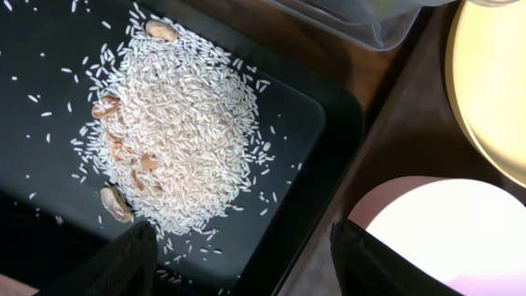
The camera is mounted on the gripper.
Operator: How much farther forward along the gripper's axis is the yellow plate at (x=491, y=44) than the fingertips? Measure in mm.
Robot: approximately 136 mm
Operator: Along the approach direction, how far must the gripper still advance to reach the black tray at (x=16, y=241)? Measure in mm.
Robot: approximately 70 mm
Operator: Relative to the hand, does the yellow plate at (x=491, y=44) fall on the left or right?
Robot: right
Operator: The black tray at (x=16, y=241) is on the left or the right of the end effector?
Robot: left
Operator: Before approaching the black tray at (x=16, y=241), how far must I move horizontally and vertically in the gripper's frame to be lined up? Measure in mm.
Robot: left by 146 mm; down by 78 mm
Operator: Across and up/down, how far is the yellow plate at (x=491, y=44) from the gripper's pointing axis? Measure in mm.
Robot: right by 170 mm; up by 36 mm
